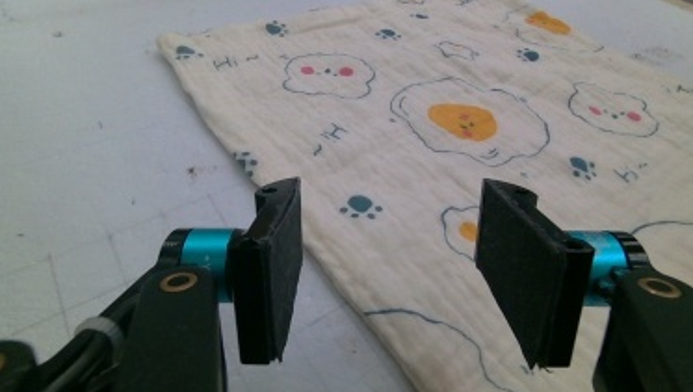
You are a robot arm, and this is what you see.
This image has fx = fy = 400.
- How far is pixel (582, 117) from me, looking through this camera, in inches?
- roughly 9.5 in
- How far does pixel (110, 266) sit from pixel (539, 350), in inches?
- roughly 5.6 in
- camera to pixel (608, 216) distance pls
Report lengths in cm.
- roughly 18.7 cm
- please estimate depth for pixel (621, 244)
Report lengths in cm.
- roughly 7.6 cm
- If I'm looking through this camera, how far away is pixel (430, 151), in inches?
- roughly 8.2 in
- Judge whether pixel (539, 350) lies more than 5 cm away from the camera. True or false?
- true
